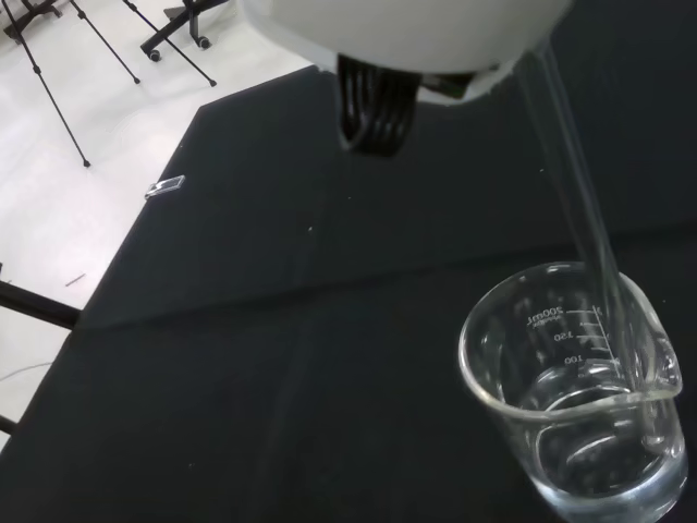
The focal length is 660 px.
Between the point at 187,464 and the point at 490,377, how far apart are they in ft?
0.76

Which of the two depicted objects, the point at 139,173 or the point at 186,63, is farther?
the point at 186,63

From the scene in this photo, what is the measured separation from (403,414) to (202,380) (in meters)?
0.16

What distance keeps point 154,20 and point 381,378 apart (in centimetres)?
386.8

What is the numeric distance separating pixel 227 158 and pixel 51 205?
7.953ft

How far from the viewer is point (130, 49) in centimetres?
372.4

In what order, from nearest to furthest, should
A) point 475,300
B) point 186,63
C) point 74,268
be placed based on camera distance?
point 475,300 < point 74,268 < point 186,63

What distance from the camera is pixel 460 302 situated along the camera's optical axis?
15.67 inches

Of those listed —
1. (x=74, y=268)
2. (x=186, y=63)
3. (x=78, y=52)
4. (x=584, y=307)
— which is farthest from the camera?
(x=78, y=52)

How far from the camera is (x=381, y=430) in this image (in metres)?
0.36

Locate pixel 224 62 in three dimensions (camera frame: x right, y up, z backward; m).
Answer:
(-0.562, 0.890, -2.970)

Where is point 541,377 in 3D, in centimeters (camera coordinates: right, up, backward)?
(8.4, -5.1, -29.6)

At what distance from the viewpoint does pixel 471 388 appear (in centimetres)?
23.3

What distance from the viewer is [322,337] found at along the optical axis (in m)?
0.43

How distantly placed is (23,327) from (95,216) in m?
0.55

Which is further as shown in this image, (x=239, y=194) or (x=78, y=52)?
(x=78, y=52)

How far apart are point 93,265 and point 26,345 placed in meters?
0.35

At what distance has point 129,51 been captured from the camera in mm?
3704

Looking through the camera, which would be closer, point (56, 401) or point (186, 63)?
point (56, 401)

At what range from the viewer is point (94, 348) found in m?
0.54

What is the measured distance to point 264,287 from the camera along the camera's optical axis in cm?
49.7

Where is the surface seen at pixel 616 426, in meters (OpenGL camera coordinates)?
(0.096, -0.059, -0.243)

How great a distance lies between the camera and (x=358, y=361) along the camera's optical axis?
40.4 cm
